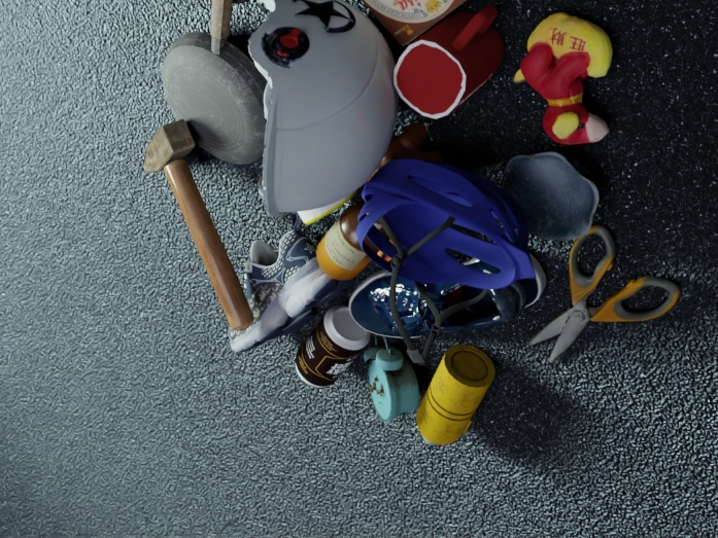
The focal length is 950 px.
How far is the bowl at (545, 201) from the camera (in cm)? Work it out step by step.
Endpoints: (503, 190), (598, 190)
True span ≈ 10.3 cm
Span in pixels = 598 - 503 = 95 px
Depth = focal length · true span / span in pixels = 950 · 10.3 / 95 = 103.0 cm
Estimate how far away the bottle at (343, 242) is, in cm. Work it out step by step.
Endpoints: (349, 206), (348, 280)
True span ≈ 9.4 cm
Span in pixels = √((349 - 348)² + (280 - 206)²) = 74 px
Depth = focal length · true span / span in pixels = 950 · 9.4 / 74 = 120.7 cm
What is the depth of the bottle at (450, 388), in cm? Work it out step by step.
Endpoints: (479, 348), (428, 442)
True span ≈ 14.3 cm
Span in pixels = √((479 - 428)² + (442 - 348)²) = 107 px
Depth = focal length · true span / span in pixels = 950 · 14.3 / 107 = 127.0 cm
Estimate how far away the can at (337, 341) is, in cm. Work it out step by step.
Endpoints: (354, 320), (301, 378)
True span ≈ 11.3 cm
Span in pixels = √((354 - 301)² + (378 - 320)²) = 79 px
Depth = focal length · true span / span in pixels = 950 · 11.3 / 79 = 135.9 cm
